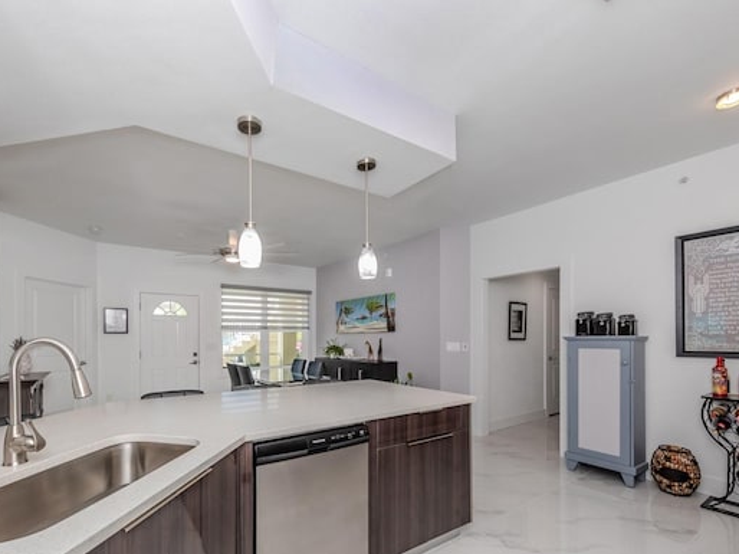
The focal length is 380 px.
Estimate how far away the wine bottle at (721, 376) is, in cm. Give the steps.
Opposite edges: (720, 356), (720, 397)
Physical span ≈ 29.1 cm
Span in the image = 397 − 356 = 41 px
Distance = focal length × physical span ÷ span in the image = 380 × 29.1 ÷ 41 = 269.7 cm
